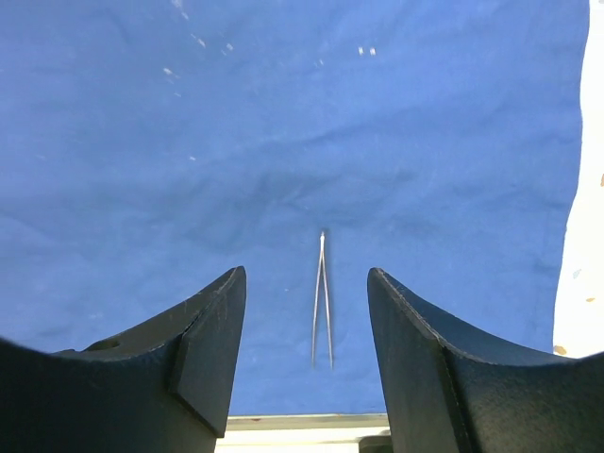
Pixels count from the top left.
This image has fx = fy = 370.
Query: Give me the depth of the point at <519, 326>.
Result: about 313 mm
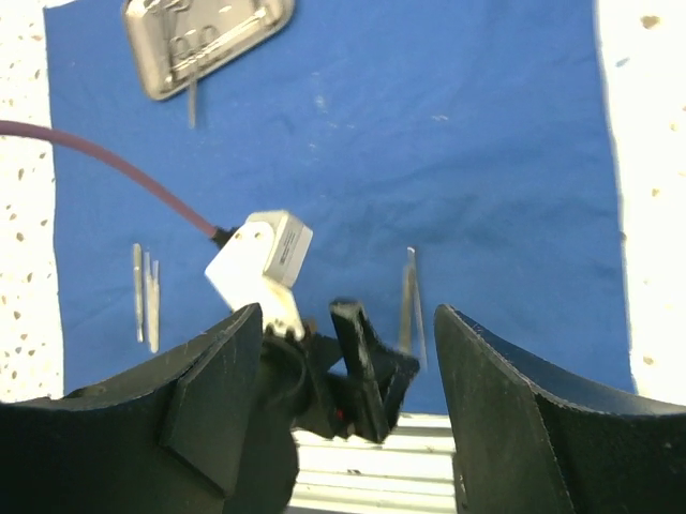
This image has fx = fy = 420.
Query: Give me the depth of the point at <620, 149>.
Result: about 384 mm
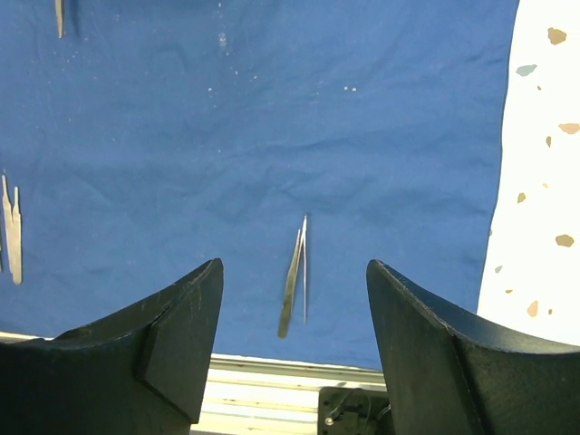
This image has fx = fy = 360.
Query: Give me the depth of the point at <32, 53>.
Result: about 393 mm
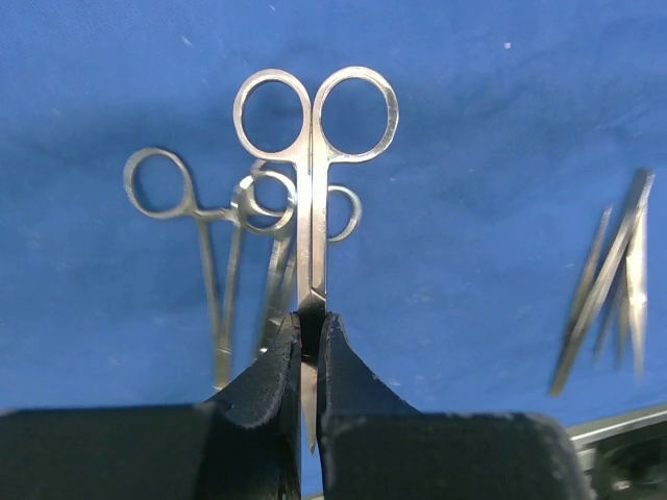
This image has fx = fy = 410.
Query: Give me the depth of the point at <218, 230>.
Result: about 176 mm
